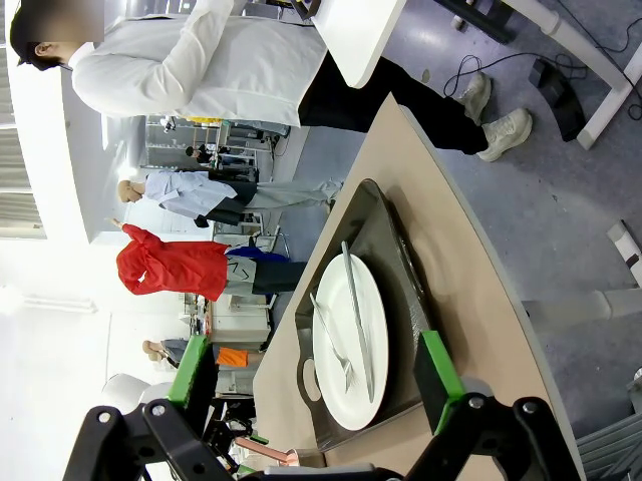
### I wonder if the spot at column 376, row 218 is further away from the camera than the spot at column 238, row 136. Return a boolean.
false

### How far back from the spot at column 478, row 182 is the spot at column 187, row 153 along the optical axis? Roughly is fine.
approx. 3.9 m

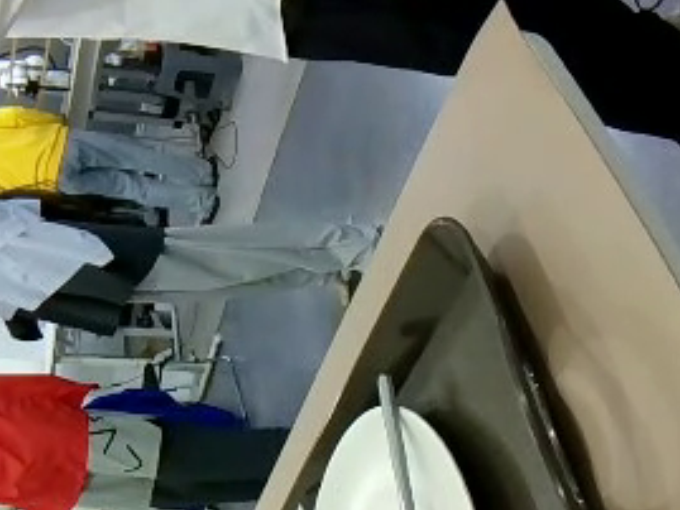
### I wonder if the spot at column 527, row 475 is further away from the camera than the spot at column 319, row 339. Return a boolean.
false

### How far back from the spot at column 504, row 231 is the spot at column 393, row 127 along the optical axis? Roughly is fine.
approx. 2.3 m

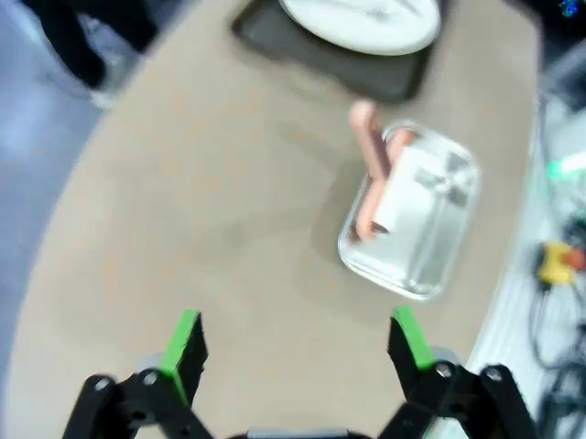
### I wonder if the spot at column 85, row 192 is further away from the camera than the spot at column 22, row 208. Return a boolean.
false

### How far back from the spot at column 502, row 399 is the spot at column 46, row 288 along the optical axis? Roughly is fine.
approx. 0.3 m

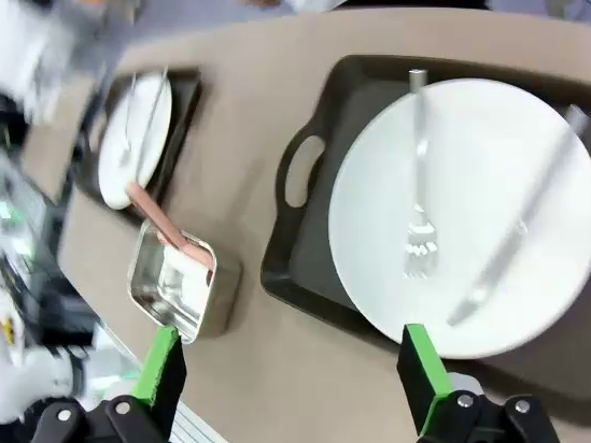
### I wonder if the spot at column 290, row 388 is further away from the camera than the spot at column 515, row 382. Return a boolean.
true

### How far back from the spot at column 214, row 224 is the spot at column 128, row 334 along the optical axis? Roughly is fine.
approx. 0.1 m

